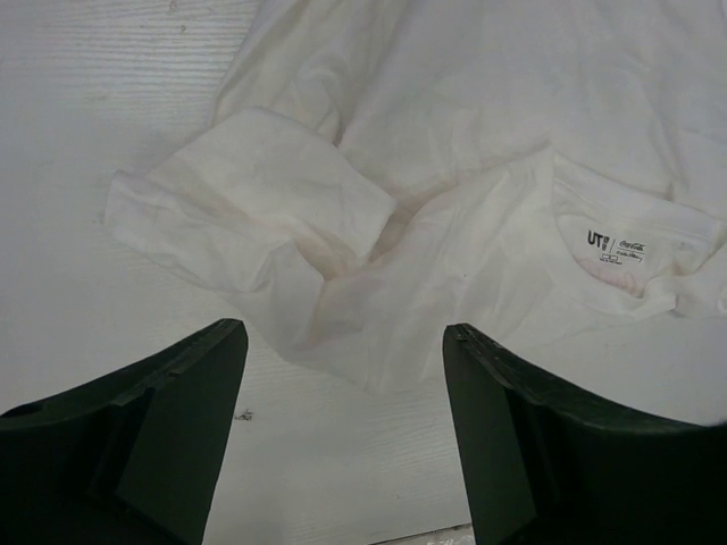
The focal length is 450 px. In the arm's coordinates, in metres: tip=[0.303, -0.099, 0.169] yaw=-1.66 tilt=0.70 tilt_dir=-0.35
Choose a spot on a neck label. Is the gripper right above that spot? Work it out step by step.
Neck label: pixel (619, 243)
Spot straight below the gripper: (311, 274)
Error right in the image: about 0.232 m
Error up in the image: about 0.007 m
Image right, in the arm's axes = (cos(yaw), sin(yaw)) = (cos(-1.66), sin(-1.66)) = (-0.089, -0.996)
Image up, in the arm's axes = (-sin(yaw), cos(yaw)) = (0.996, -0.089)
Move = error right * image right + error up * image up = 0.232 * (-0.089, -0.996) + 0.007 * (0.996, -0.089) = (-0.014, -0.232) m
New position = tip + move = (0.303, -0.099) + (-0.014, -0.232) = (0.289, -0.331) m
Distance to move = sqrt((-0.014)^2 + (-0.232)^2) = 0.232 m
Lined up (within 0.02 m)? 0.232 >= 0.02, so no
